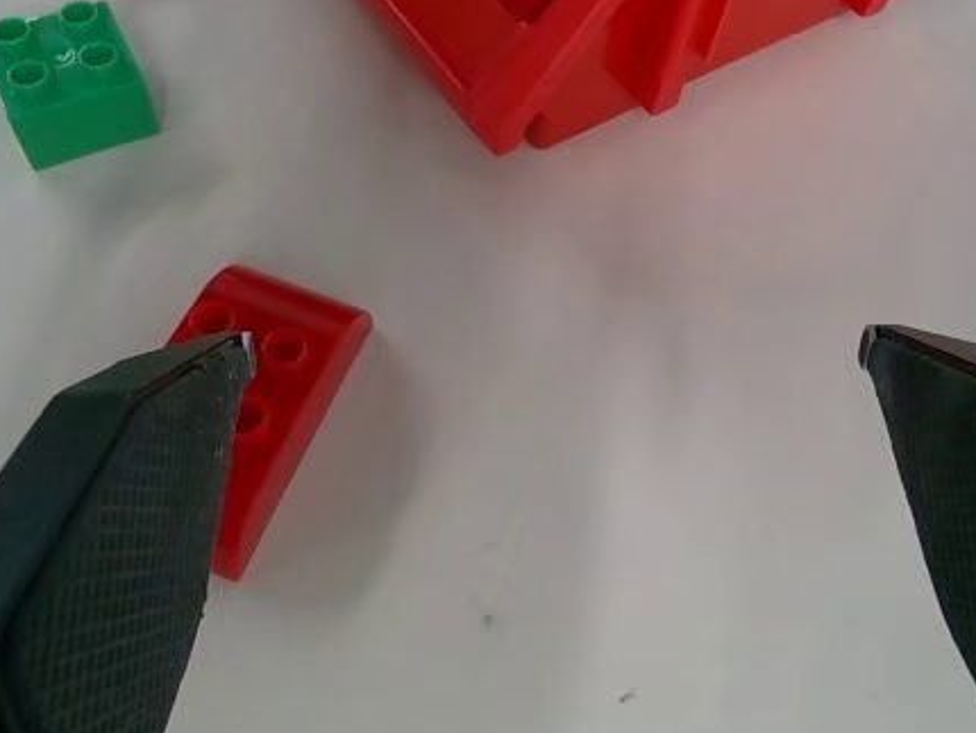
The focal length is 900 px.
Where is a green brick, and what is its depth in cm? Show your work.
Position in the image: (66, 73)
Opposite edges: (48, 14), (93, 150)
Size in the image = sqrt((93 - 48)^2 + (150 - 14)^2) = 143 px
True size ≈ 3.6 cm
Distance = focal length * true size / size in the image = 900 * 3.6 / 143 = 22.7 cm
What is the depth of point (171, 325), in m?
0.210
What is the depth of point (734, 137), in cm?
26.0
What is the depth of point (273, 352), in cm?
18.3
